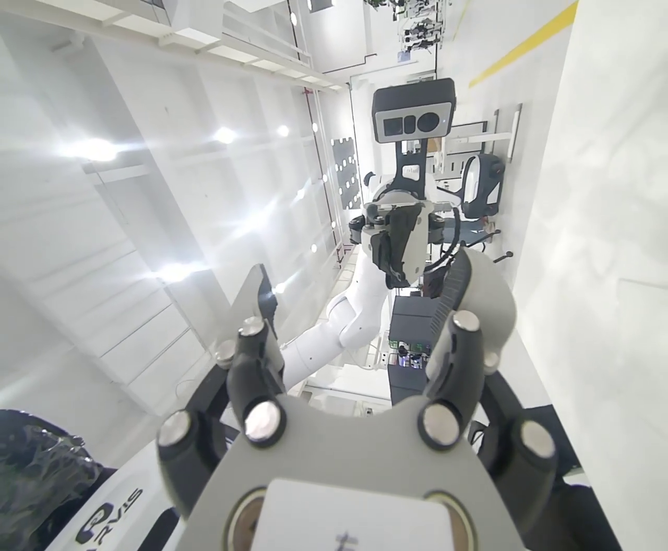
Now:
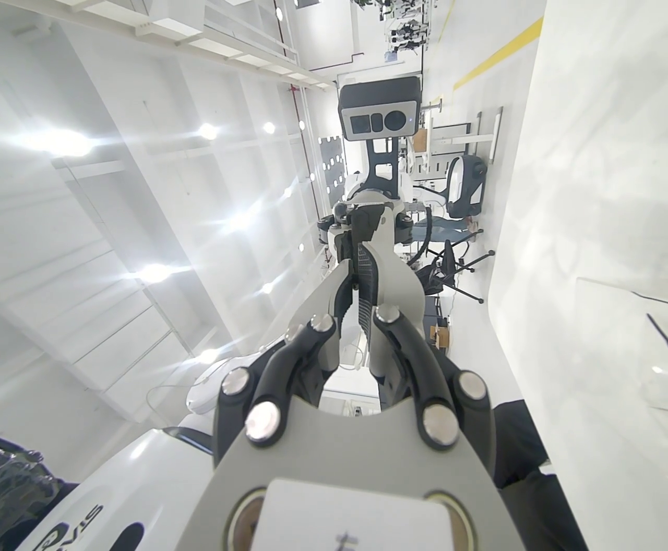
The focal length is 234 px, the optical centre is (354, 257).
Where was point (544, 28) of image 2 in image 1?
[574, 26]
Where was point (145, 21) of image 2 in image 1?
[168, 32]
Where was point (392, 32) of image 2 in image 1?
[406, 32]
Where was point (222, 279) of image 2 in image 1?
[237, 279]
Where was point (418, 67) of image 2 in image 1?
[432, 65]
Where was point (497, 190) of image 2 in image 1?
[516, 190]
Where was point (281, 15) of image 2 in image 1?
[295, 20]
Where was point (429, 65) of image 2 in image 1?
[443, 64]
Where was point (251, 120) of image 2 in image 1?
[266, 124]
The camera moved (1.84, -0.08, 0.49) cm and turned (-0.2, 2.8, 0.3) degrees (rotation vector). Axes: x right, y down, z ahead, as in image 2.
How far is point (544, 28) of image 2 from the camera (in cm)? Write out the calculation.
In image 1: (574, 26)
Lens distortion: small
Without the rotation = (574, 26) rotated by (0.2, -2.8, -0.3) degrees = (553, 33)
Shift in x = 553 - 544 = 9 px, too small to triangulate
Depth by eye ≈ 29.3 cm
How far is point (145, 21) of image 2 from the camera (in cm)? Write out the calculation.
In image 1: (168, 32)
Lens distortion: small
Without the rotation = (168, 32) rotated by (0.2, -2.8, -0.3) degrees = (147, 22)
Shift in x = 147 - 145 = 2 px, too small to triangulate
Depth by eye ≈ 335.1 cm
